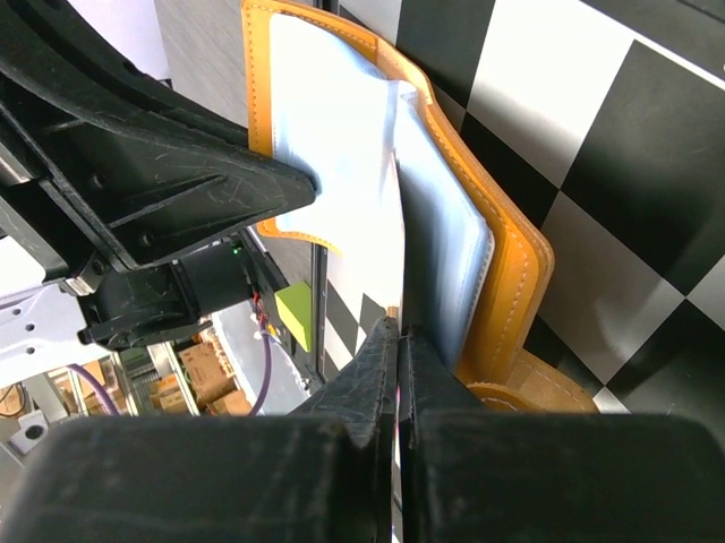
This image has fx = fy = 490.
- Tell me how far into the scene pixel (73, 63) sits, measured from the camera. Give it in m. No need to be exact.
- 0.19 m
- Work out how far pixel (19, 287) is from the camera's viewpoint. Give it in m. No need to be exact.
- 0.71 m
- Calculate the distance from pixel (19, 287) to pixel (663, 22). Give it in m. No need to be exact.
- 0.81 m
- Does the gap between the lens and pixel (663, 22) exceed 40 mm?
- yep
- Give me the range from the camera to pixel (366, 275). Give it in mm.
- 226 mm
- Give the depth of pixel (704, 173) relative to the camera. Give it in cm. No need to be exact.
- 8 cm
